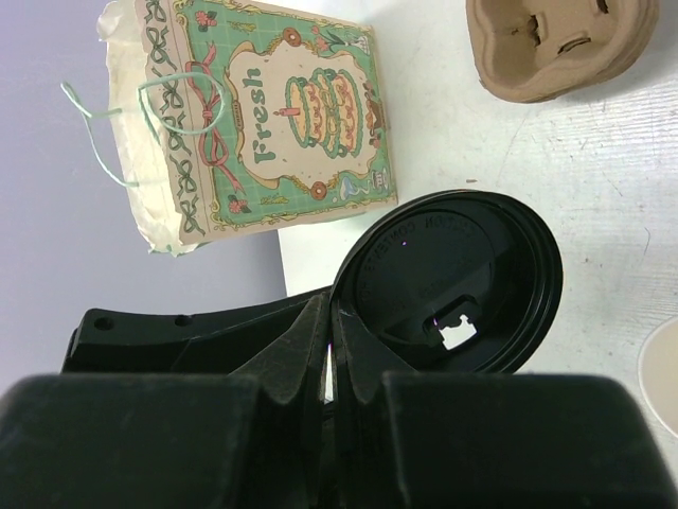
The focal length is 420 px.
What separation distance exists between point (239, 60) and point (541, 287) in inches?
12.46

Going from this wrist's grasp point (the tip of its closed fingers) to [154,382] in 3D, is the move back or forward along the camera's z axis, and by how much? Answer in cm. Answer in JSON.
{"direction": "back", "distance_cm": 11.6}

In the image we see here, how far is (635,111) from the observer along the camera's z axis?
297 millimetres

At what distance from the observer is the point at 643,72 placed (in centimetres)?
28.9

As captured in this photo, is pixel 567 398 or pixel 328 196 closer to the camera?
pixel 567 398

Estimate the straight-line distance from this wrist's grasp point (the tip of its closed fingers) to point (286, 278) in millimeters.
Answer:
597

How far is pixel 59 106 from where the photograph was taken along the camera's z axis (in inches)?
22.22

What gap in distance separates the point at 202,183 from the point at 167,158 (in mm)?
35

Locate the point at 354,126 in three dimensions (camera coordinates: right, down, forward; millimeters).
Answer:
(19, -134, 444)

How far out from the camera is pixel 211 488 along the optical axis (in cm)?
3.1

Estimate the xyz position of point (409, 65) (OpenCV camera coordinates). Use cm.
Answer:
(7.8, -20.0, 44.3)

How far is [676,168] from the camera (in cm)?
28.5

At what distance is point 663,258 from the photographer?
30.1 cm

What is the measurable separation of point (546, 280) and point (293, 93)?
1.023ft

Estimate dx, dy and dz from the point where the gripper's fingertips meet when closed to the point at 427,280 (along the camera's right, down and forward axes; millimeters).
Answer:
(38, -8, 12)

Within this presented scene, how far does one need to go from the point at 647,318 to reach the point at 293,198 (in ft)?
1.015

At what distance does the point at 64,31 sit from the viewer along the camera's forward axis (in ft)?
1.836

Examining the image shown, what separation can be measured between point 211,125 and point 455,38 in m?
0.247

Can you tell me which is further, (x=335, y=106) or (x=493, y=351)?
(x=335, y=106)

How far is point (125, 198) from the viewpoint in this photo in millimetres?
626

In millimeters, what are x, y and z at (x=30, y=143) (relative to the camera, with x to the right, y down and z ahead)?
(-407, -145, 548)

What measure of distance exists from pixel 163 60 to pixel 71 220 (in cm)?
37.5

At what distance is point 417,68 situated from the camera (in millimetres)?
436

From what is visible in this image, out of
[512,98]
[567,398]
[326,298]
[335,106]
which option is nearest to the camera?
[567,398]

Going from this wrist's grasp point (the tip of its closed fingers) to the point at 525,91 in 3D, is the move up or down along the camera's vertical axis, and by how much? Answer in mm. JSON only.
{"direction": "up", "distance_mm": 129}

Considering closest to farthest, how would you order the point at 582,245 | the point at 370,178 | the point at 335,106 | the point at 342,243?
the point at 582,245 → the point at 335,106 → the point at 370,178 → the point at 342,243

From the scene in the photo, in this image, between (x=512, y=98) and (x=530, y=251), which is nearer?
(x=530, y=251)
